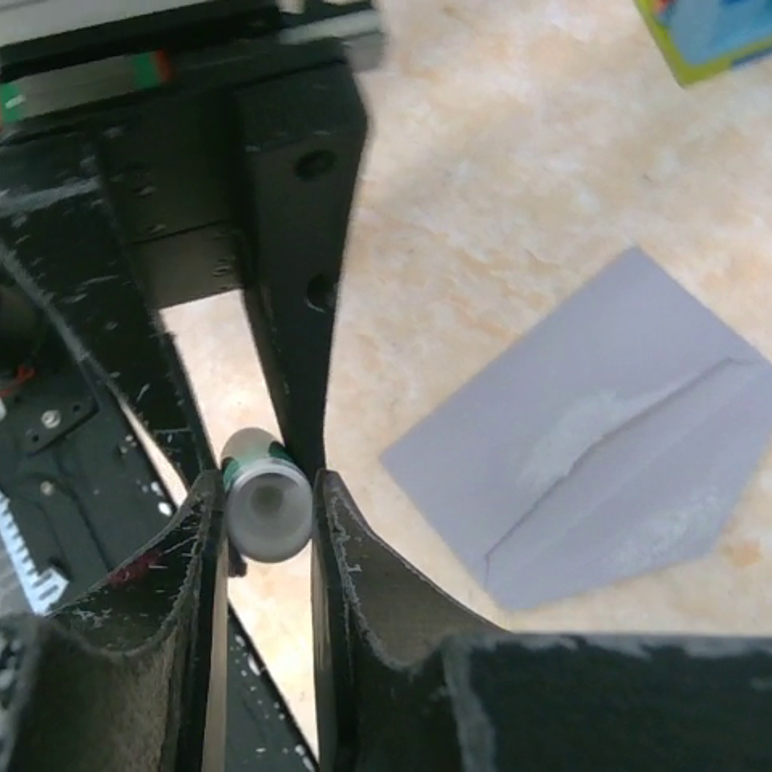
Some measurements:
- Does the grey envelope @ (x=576, y=467) measure less than 10 centimeters from side to side?
a) No
b) Yes
- a
- What's the camera's distance to the grey envelope @ (x=576, y=467)?
a) 29.7 centimeters
b) 62.6 centimeters
c) 43.1 centimeters
d) 20.5 centimeters
- c
- Any idea how far the glue stick @ (x=267, y=486) is from the grey envelope @ (x=576, y=467)?
a) 68.1 centimeters
b) 135.1 centimeters
c) 268.1 centimeters
d) 34.3 centimeters
- d
